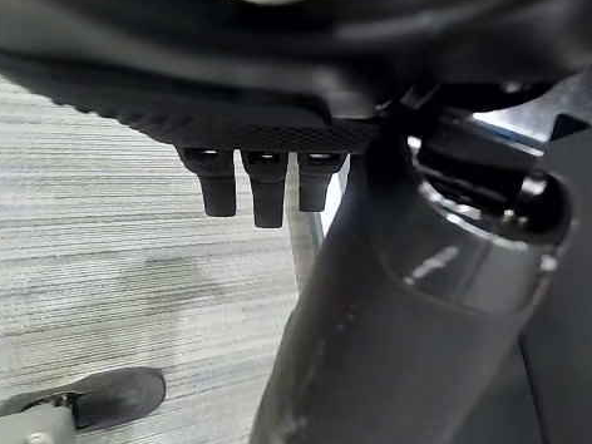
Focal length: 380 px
### is the surface at column 54, row 316 further away than 60 cm from cam
(yes/no)
no

### is the surface at column 172, row 73 further away than 9 cm from cam
(yes/no)
no

### is the surface at column 107, row 63 further away than 8 cm from cam
(yes/no)
no

### is the surface at column 341, row 299 further away than 3 cm from cam
(yes/no)
yes

### is the surface at column 156, row 246 further away than 32 cm from cam
(yes/no)
yes

### is the surface at column 231, row 121 further away than 15 cm from cam
(yes/no)
no

### If you measured straight from the surface at column 203, row 236 to the surface at column 54, row 316 with a ruler, what would you get in cm? No need to be exact.
21 cm

### Camera distance of the surface at column 203, row 236 in cm? No need to be exact.
57 cm

